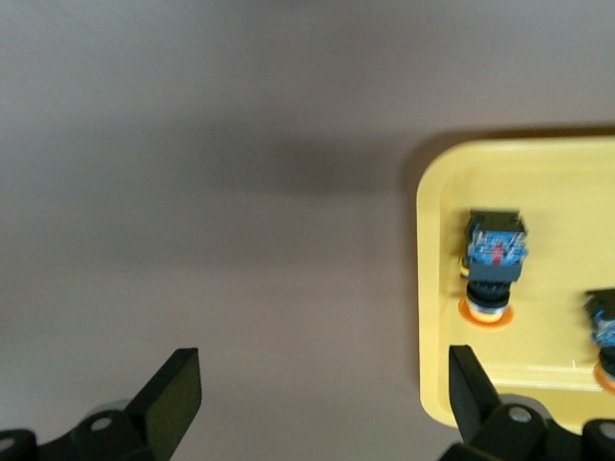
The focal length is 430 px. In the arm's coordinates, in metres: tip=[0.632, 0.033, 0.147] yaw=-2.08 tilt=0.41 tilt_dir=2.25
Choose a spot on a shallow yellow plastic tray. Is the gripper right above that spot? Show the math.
Shallow yellow plastic tray: at (608, 204)
Going straight down, the gripper lands at: (367, 187)
Error right in the image ≈ 0.156 m
Error up in the image ≈ -0.003 m
Image right, in the arm's axes = (cos(yaw), sin(yaw)) = (cos(-2.08), sin(-2.08)) = (-0.487, -0.873)
Image up, in the arm's axes = (-sin(yaw), cos(yaw)) = (0.873, -0.487)
Move = error right × image right + error up × image up = 0.156 × (-0.487, -0.873) + (-0.003) × (0.873, -0.487) = (-0.079, -0.135) m
New position = tip + move = (0.632, 0.033) + (-0.079, -0.135) = (0.553, -0.102) m
Length of the move = √((-0.079)² + (-0.135)²) = 0.156 m
Lined up (within 0.02 m)? 0.156 ≥ 0.02, so no
